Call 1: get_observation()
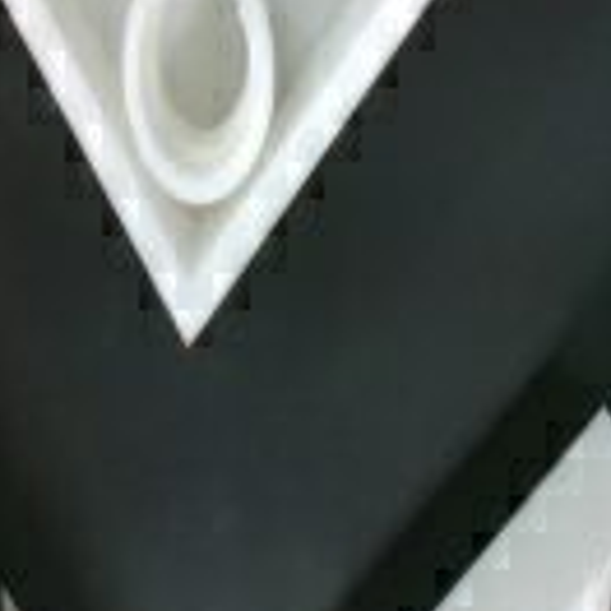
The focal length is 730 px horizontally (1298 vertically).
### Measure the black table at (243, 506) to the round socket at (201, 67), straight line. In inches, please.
2.8

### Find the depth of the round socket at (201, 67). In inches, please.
7.3

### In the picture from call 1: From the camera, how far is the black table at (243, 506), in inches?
8.3

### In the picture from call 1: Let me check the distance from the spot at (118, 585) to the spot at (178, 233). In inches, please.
2.8

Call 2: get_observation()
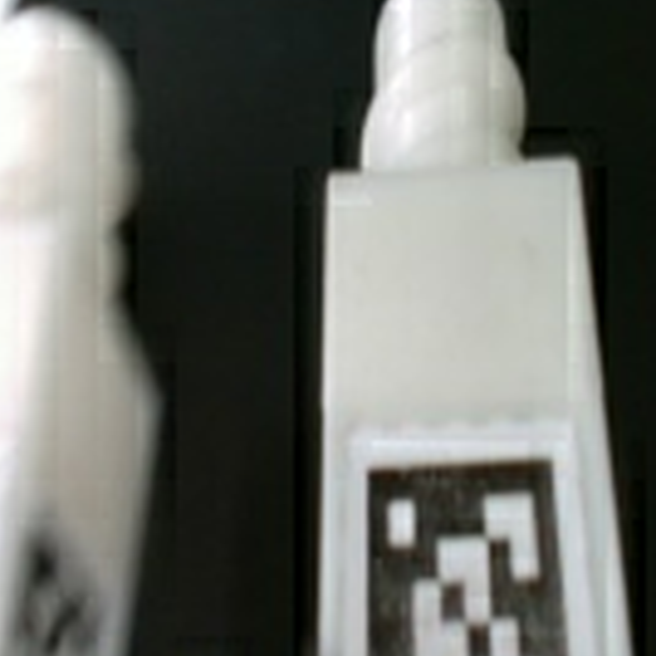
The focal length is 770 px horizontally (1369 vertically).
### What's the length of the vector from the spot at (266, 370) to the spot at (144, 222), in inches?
1.2

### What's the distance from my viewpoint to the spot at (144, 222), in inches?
5.6

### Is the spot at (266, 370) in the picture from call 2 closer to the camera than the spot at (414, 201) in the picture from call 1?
yes

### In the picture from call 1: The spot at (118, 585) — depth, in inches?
8.3

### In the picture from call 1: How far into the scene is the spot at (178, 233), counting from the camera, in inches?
6.9

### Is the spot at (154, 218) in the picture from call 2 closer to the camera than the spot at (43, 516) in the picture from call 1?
yes

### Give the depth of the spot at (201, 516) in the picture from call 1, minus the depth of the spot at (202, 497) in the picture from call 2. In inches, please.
3.4

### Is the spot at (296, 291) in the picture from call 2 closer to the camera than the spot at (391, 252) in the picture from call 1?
yes

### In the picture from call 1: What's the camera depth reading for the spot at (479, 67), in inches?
7.6

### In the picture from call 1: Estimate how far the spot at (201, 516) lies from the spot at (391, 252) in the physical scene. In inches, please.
2.7

